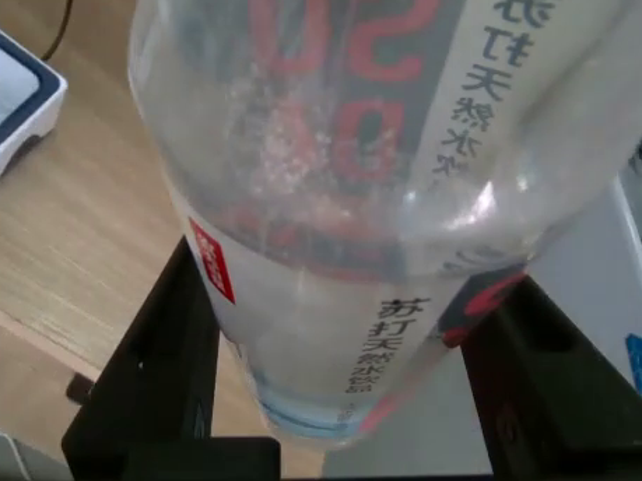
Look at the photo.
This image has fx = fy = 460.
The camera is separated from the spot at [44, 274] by 14.0 in.
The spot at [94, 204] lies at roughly 16.1 in from the camera.
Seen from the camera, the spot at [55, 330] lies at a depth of 13.6 in.
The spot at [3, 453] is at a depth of 35.4 in.
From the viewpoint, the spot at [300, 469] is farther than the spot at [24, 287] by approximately 4.1 in.
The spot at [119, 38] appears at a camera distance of 20.1 in.
